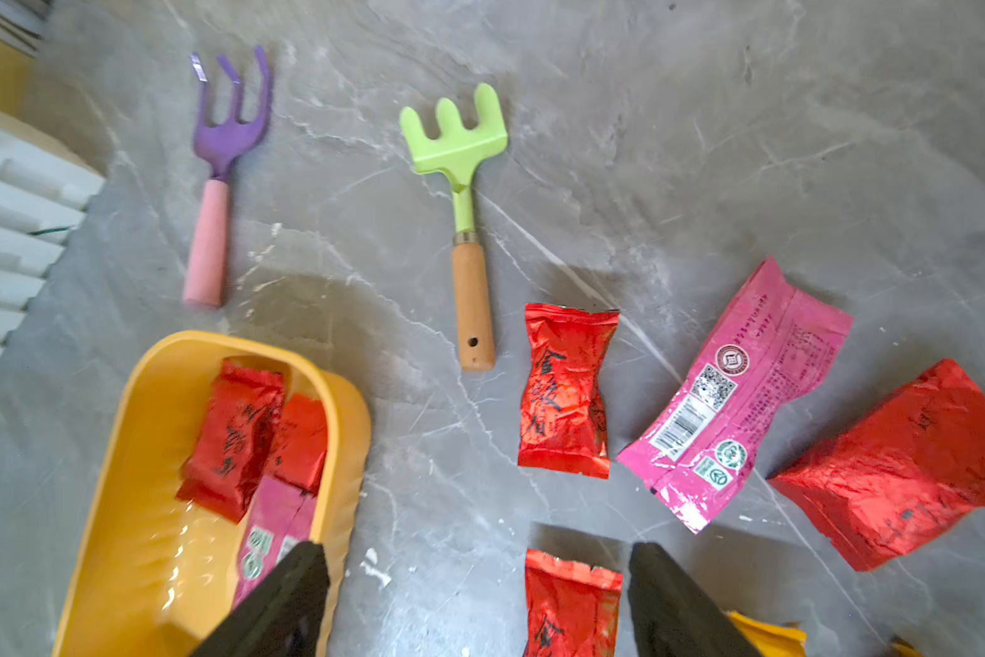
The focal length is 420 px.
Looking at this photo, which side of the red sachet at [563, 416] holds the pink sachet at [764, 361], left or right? right
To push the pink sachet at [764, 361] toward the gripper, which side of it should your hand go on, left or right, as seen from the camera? right
